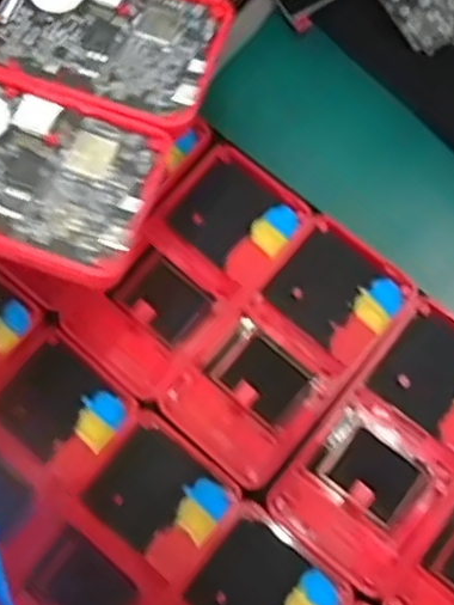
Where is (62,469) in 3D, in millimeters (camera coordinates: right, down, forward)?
(-75, 75, 355)

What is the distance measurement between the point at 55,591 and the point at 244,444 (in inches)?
4.13

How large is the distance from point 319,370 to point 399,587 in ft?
0.319

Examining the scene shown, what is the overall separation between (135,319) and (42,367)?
49 mm

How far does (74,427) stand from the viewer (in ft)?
1.188

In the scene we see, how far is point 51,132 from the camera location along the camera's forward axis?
0.261 m

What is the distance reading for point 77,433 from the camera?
1.186 feet

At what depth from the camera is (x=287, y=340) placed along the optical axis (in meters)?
0.366

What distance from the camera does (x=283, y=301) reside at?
0.365 m

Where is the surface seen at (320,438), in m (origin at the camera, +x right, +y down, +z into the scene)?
(0.043, 0.061, 0.352)

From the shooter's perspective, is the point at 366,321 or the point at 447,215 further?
the point at 447,215

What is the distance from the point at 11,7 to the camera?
0.277m

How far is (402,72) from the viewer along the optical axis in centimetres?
41.0

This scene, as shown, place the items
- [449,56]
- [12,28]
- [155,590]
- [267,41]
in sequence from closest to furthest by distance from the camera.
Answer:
[12,28], [155,590], [449,56], [267,41]

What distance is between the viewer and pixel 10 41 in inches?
10.70

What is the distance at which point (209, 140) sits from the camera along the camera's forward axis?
381 mm

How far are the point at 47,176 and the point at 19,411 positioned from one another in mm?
148

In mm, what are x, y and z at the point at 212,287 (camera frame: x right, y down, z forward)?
(-7, -8, 372)

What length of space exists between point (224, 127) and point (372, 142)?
0.334ft

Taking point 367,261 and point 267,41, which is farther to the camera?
point 267,41

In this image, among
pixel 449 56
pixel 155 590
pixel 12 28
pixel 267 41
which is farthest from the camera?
pixel 267 41

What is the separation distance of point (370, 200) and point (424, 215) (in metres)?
0.038

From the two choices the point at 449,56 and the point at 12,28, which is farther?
the point at 449,56
